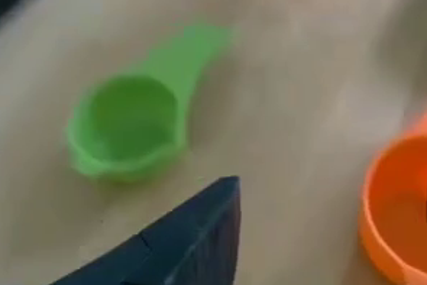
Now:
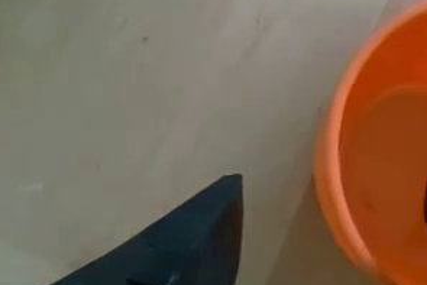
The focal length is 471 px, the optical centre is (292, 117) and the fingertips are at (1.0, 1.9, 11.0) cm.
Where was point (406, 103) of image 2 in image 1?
[403, 195]
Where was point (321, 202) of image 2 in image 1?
[366, 247]
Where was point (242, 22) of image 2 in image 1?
[314, 158]
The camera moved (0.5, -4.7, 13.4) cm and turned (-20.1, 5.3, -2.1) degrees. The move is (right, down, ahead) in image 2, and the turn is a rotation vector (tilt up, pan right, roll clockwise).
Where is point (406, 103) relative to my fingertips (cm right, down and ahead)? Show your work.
Same point in image 1: (403, 195)
Lens distortion: small
Corrected for the turn = (403, 195) rotated by (20.1, -5.3, 2.1) degrees = (358, 31)
Shift in y = 31 - 103 = -72 px
Pixels from centre = 31 - 117 = -86 px
Depth = (focal length × move down - pixels from centre × move ahead) / shift = (471 × (-4.7) - (-86) × 13.4) / (-72) = (-2213.7 - (-1152.4)) / (-72) = -1061.3 / (-72) = 14.7 cm
Right of the camera = (x - centre x) × depth / focal length = (406 - 292) × 14.7 / 471 = 3.6 cm
Down from the camera = (y - centre y) × depth / focal length = (103 - 117) × 14.7 / 471 = -0.4 cm
From the fingertips = (right, down, depth) - fingertips = (3.6, -0.4, 14.7) - (1.0, 1.9, 11.0) = (2.6, -2.3, 3.7) cm
Is that point where the fingertips would close? no
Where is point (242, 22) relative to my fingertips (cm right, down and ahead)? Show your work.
Same point in image 1: (314, 158)
Lens distortion: small
Corrected for the turn = (314, 158) rotated by (20.1, -5.3, 2.1) degrees = (272, -10)
Shift in y = -10 - 22 = -32 px
Pixels from centre = -10 - 117 = -127 px
Depth = (focal length × move down - pixels from centre × move ahead) / shift = (471 × (-4.7) - (-127) × 13.4) / (-32) = (-2213.7 - (-1701.8)) / (-32) = -511.9 / (-32) = 16.0 cm
Right of the camera = (x - centre x) × depth / focal length = (242 - 292) × 16.0 / 471 = -1.7 cm
Down from the camera = (y - centre y) × depth / focal length = (22 - 117) × 16.0 / 471 = -3.2 cm
From the fingertips = (right, down, depth) - fingertips = (-1.7, -3.2, 16.0) - (1.0, 1.9, 11.0) = (-2.7, -5.1, 5.0) cm
Is that point where the fingertips would close? no
